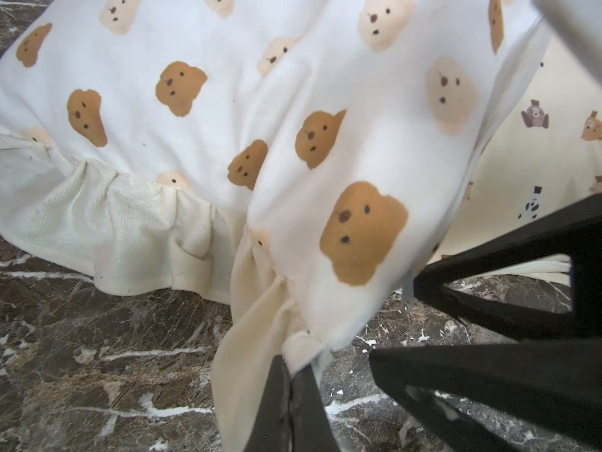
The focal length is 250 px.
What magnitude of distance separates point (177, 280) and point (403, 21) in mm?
227

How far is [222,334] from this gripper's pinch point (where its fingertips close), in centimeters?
15.6

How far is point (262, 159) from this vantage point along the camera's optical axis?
18.0 cm

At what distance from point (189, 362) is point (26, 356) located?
0.421 feet

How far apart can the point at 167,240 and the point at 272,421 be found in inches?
7.40

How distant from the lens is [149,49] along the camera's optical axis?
176 millimetres

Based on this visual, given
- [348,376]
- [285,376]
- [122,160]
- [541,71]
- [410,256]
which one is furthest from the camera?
[541,71]

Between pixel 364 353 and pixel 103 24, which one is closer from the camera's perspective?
pixel 103 24

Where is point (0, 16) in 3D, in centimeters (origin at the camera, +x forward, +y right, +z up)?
(30.0, -38.1, 24.9)

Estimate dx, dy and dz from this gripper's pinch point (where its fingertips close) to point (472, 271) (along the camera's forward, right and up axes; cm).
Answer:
(2.1, 8.1, 3.1)

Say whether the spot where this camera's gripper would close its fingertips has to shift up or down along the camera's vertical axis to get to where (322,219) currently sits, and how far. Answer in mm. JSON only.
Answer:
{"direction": "up", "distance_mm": 53}

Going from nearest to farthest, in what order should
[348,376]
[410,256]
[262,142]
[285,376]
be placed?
[285,376]
[410,256]
[262,142]
[348,376]

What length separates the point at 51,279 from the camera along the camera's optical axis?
216 millimetres

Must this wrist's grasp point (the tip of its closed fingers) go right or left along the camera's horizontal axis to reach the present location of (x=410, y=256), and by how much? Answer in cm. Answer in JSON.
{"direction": "right", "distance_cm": 4.8}

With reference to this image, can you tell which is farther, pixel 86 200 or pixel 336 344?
pixel 86 200

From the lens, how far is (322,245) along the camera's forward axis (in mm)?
104

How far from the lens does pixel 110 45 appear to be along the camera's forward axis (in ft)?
0.580

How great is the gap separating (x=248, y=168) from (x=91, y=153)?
0.464ft

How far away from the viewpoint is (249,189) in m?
0.191

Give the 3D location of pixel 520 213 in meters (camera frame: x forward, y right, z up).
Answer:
(0.257, 0.214, 0.011)

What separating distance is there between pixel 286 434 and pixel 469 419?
2.50 inches

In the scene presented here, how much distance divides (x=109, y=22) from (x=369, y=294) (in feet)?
0.807

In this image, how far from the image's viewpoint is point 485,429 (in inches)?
3.28

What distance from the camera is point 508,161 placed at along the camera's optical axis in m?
0.252

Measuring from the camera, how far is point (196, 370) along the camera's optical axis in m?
0.216

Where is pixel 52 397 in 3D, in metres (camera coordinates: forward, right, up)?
(0.190, -0.197, -0.127)

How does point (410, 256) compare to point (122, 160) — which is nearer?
point (410, 256)
